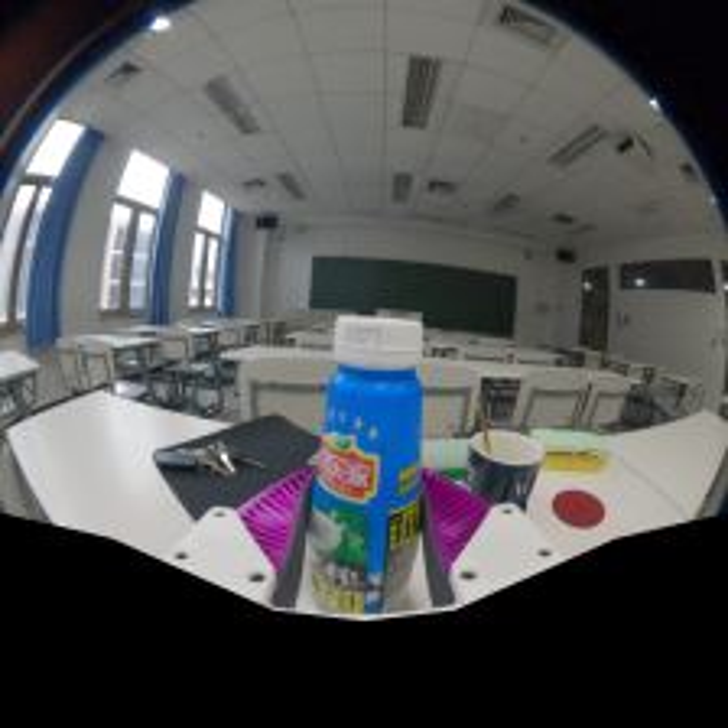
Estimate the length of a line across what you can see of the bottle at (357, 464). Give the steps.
Physical span ≈ 4.2 cm
Edges: (319, 460), (416, 472)
Span in pixels = √((416 - 319)² + (472 - 460)²) = 98 px
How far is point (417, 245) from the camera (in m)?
4.928
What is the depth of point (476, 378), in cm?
102.4
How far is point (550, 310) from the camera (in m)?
4.932
